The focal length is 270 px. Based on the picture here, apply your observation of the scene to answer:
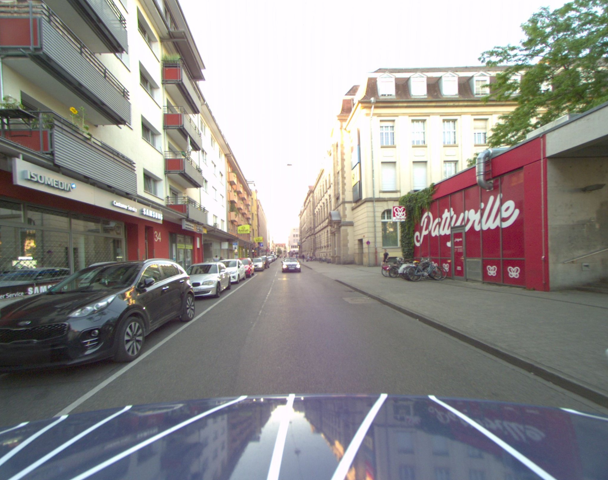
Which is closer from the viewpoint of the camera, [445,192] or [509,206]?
[509,206]

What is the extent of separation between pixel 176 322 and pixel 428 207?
1436 centimetres

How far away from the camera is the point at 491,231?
445 inches

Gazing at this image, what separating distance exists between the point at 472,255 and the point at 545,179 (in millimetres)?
4205

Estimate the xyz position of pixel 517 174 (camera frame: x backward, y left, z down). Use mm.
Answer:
(-10091, -7445, -2264)

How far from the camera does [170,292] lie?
5.91m

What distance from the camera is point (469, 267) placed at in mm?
12465

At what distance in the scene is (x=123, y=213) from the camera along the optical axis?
10117 mm

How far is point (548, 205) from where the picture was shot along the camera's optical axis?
8868 mm

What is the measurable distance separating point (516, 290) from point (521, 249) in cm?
149

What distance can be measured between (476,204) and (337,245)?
24183mm

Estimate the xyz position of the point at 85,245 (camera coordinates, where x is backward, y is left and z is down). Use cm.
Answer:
(-3146, 2630, 73)

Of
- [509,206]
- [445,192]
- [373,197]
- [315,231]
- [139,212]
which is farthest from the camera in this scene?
[315,231]

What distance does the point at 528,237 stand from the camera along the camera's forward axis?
9507 mm

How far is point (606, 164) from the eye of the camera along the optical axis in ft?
29.7

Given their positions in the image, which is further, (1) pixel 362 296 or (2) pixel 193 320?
(1) pixel 362 296

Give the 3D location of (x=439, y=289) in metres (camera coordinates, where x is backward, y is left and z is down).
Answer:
(-11.16, -5.44, 2.03)

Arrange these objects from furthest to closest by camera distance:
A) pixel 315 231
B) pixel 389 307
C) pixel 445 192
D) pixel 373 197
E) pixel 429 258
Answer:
pixel 315 231 > pixel 373 197 > pixel 429 258 > pixel 445 192 > pixel 389 307

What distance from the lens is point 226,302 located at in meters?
10.0

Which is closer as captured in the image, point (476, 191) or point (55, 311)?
point (55, 311)

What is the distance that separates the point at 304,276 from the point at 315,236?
48.1 metres

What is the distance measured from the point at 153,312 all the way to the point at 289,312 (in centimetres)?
385

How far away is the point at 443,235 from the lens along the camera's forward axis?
14.5 m
